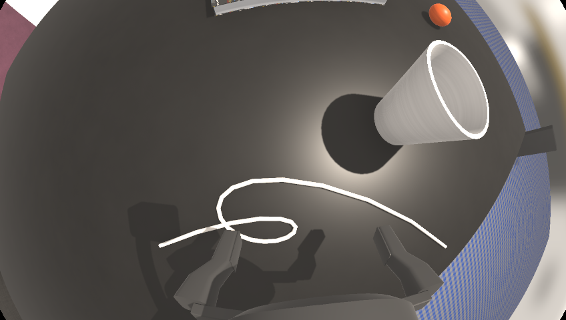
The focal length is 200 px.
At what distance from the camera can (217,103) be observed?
169 millimetres

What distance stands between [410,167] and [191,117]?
0.714ft

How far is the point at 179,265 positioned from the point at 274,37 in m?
0.245

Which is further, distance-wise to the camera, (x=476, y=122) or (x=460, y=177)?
(x=460, y=177)

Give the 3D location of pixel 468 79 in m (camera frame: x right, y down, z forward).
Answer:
(0.145, -0.063, 0.098)

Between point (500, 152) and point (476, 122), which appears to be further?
point (500, 152)

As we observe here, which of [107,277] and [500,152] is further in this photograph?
[500,152]

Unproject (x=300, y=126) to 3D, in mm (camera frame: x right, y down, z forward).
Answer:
(15, -29, 171)

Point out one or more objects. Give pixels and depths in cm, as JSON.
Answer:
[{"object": "cup", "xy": [425, 106], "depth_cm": 9.7}, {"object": "ball", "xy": [440, 15], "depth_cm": 17.6}]

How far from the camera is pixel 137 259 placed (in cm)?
14.8

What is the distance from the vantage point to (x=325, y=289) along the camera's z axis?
0.516ft

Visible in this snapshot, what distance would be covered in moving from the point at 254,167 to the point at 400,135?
126 mm

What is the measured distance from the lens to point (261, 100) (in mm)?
171

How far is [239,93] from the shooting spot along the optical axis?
6.73 inches

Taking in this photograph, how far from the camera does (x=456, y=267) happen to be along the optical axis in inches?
38.42

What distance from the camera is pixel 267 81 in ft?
0.570

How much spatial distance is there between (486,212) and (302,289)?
11.46 inches

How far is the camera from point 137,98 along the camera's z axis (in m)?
0.165
